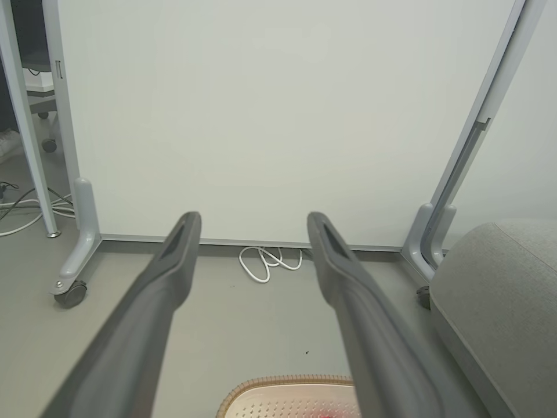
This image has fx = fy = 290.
1. Looking at this photo, would you say the surface at 437,336 is nearer to the camera than the surface at 513,374?
nope
2. How far from the surface at 200,107 is the surface at 249,176 (centimetres)?
about 20.3 cm
3. depth from camera for the surface at 200,107
Measure in centimetres.
about 61.9 cm
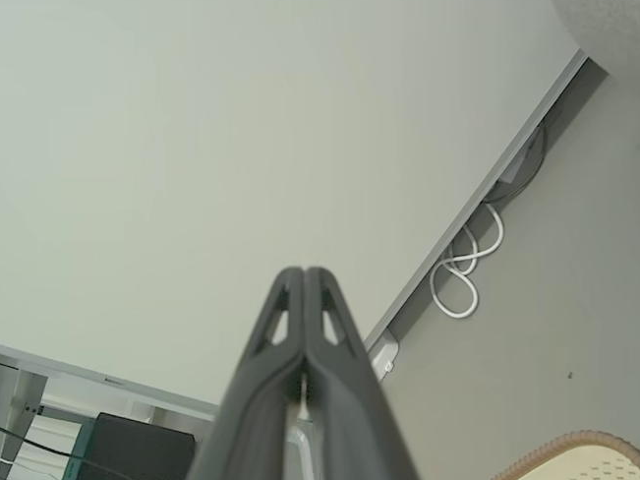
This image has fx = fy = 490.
4. Looking at this photo, would you say the surface at 467,11 is nearer to the camera than the surface at 118,286?
yep
5. How far from the surface at 118,286 is the surface at 148,443 (centimetres)?
about 165.9 cm
6. depth from camera for the surface at 15,70
Measure in centimetres.
about 61.6 cm
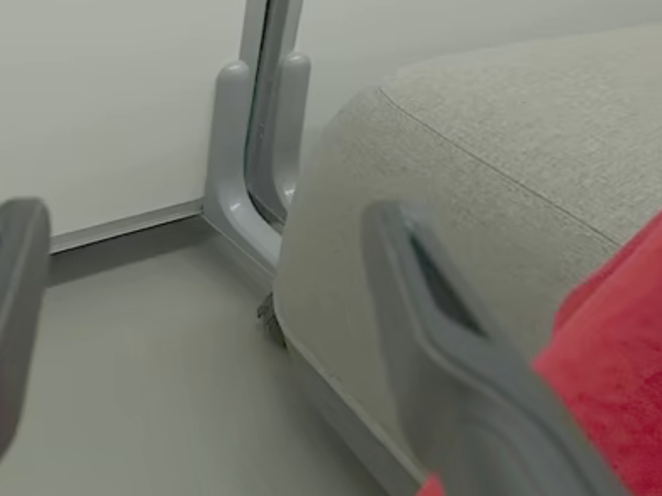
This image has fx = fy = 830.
7. Looking at this photo, would you say the surface at 254,227 is nearer to the camera than the surface at 562,21?
yep
8. How far from the surface at 490,176 is the surface at 63,49 (centimetres)?
about 39.3 cm
9. depth from camera for the surface at 380,58
Measure in centimetres.
about 95.0 cm
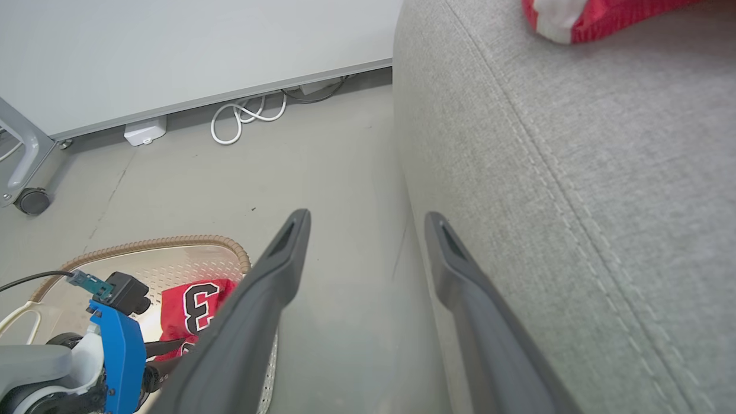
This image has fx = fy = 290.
10. Looking at this photo, would you say the surface at 640,46 is nearer to the camera than the surface at 209,295?
yep
11. How far from the surface at 330,23 is the surface at 208,345 (centimetres)?
about 65.2 cm
12. depth from camera for the surface at 476,148
Measure in centimetres.
about 16.2 cm
